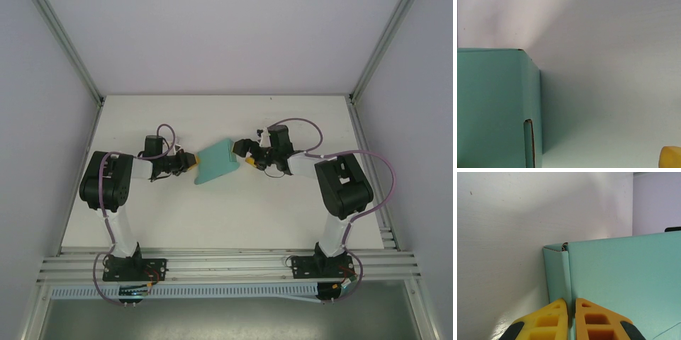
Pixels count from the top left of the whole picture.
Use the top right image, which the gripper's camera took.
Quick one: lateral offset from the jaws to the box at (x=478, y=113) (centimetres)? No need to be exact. left by 3 cm
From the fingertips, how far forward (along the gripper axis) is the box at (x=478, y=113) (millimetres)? 12 mm
